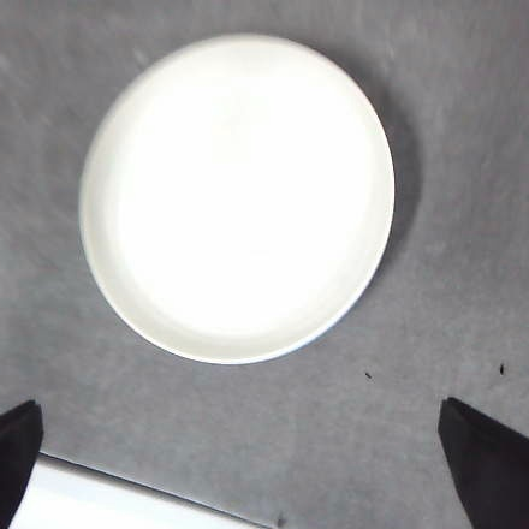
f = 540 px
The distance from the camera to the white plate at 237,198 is 36.3cm.
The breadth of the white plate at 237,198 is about 21.4cm.
